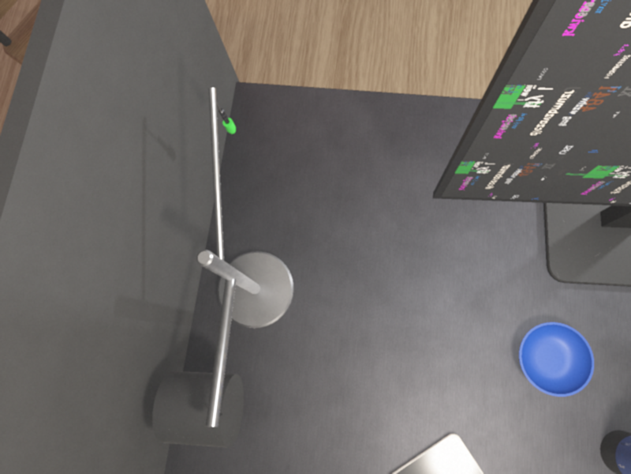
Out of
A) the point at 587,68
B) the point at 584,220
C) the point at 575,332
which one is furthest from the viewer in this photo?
the point at 584,220

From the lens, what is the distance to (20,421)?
1.224ft

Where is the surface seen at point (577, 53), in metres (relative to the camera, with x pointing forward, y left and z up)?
(0.304, -0.175, 0.122)

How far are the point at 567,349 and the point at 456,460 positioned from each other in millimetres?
232

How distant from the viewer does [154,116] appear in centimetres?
54.3

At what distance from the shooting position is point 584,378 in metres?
0.655

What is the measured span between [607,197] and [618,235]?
0.627 ft

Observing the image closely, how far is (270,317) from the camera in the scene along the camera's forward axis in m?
0.718

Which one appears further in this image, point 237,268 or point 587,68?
point 237,268

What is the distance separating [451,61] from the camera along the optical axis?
1.757 m

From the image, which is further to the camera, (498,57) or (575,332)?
(498,57)

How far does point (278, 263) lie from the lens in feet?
2.421

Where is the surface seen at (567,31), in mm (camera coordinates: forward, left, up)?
(286, -157, 128)

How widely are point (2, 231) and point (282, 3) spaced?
181.8 cm

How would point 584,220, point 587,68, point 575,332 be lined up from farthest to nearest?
point 584,220, point 575,332, point 587,68

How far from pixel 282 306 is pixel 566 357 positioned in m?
0.433

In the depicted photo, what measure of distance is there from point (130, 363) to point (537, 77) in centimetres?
51.5

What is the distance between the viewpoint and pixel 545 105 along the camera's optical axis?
0.369 m

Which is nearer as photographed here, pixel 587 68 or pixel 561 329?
pixel 587 68

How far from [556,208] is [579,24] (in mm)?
508

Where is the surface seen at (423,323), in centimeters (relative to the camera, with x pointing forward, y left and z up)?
(71.2, -16.8, -13.4)

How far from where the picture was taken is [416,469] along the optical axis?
0.657 meters

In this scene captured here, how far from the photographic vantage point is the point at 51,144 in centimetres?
37.5
